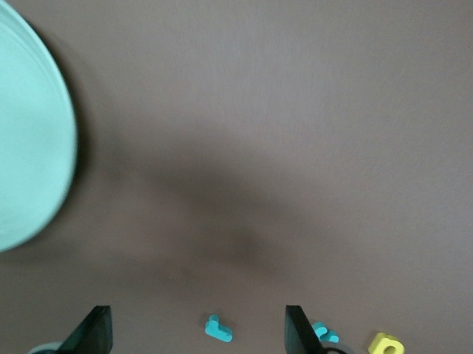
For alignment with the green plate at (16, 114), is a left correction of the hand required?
yes
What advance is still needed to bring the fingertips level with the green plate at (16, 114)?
8.1 cm
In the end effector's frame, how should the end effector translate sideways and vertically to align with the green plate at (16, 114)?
14.3 cm left and 11.8 cm up
